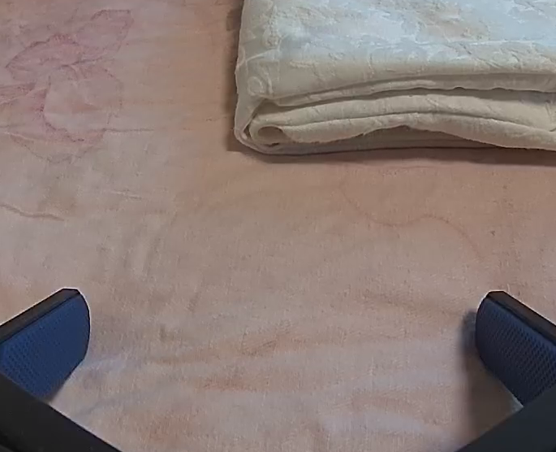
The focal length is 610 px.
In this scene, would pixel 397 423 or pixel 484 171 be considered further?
pixel 484 171

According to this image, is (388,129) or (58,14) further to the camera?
(58,14)

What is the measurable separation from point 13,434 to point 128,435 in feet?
0.213

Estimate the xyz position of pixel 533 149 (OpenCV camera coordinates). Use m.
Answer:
(0.086, -0.024, 0.190)

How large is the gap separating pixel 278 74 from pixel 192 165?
0.041m

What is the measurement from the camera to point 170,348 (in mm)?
150

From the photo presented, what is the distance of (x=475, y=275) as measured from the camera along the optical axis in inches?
6.41

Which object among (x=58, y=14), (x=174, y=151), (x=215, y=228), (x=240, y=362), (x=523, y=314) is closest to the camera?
(x=523, y=314)

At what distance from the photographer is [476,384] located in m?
0.139

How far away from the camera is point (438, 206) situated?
182mm

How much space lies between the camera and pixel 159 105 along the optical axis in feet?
0.733

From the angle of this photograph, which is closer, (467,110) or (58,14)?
(467,110)

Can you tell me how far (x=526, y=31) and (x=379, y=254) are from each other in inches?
4.04

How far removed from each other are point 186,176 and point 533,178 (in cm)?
11.5

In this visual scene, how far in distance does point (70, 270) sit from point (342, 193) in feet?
0.280

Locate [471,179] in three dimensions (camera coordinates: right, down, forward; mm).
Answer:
(63, -14, 190)

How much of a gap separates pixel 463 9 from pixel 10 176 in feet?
0.568

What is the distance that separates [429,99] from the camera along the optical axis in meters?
0.183

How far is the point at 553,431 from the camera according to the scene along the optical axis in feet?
0.235

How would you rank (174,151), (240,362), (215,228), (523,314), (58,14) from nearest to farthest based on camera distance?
(523,314) → (240,362) → (215,228) → (174,151) → (58,14)

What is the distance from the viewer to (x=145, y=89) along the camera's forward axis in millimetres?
231

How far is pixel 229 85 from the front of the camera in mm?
230

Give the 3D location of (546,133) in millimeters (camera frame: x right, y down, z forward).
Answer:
(89, -29, 185)
